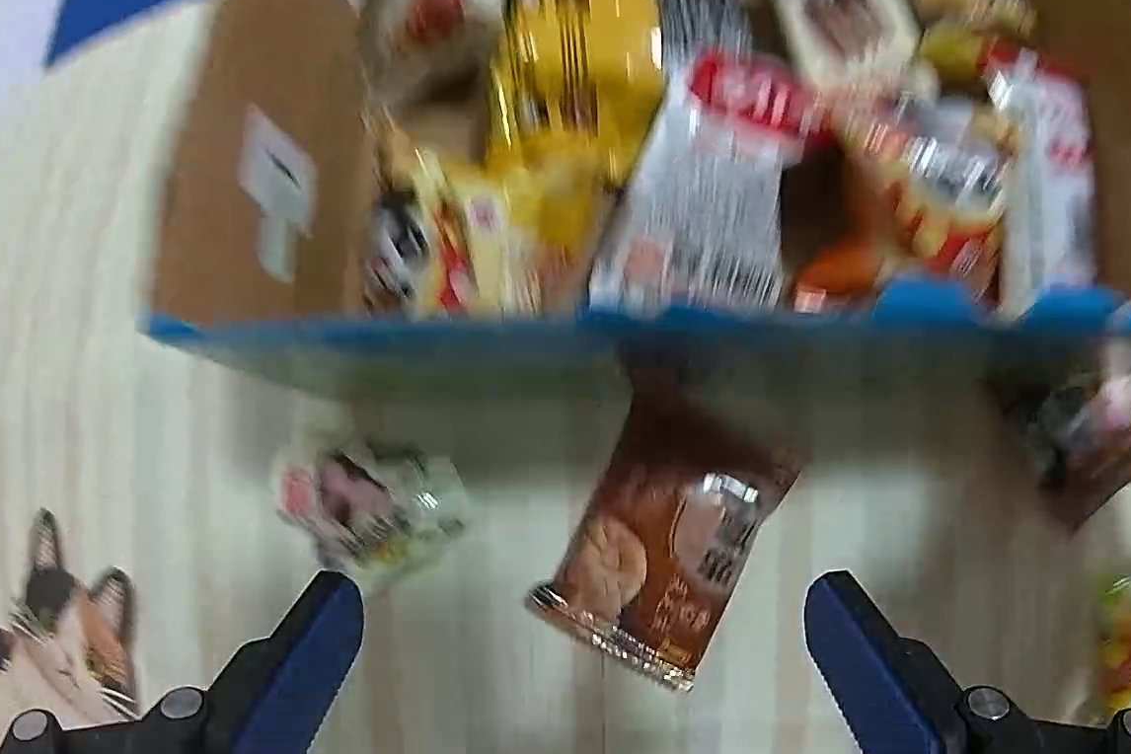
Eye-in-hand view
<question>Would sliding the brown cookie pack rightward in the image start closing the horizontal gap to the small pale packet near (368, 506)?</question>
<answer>no</answer>
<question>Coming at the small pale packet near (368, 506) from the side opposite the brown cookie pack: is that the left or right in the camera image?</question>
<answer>left</answer>
